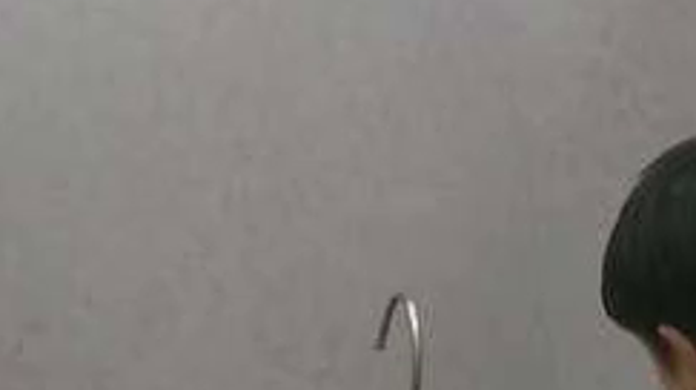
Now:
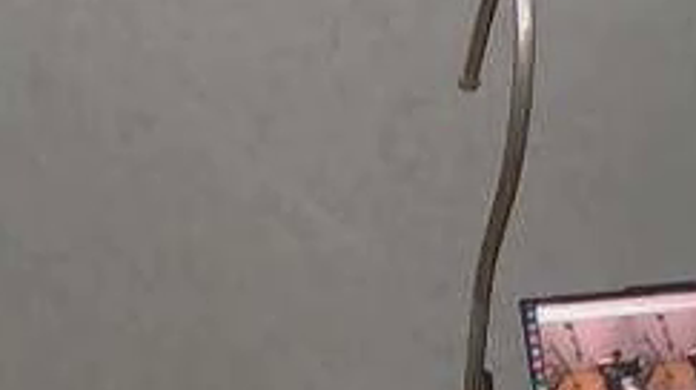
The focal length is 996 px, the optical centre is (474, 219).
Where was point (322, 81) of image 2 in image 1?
[199, 284]
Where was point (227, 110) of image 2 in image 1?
[115, 315]
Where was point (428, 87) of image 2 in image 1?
[292, 283]
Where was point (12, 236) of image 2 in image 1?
out of view
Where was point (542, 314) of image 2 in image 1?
out of view
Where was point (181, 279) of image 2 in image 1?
out of view
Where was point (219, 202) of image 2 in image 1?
out of view
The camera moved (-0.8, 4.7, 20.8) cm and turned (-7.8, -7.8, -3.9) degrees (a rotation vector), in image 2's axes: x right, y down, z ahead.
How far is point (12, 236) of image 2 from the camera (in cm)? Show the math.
In image 1: out of view, so can't triangulate
Depth ~ 114.1 cm
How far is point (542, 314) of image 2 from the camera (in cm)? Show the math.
In image 1: out of view, so can't triangulate
Depth ~ 102.1 cm
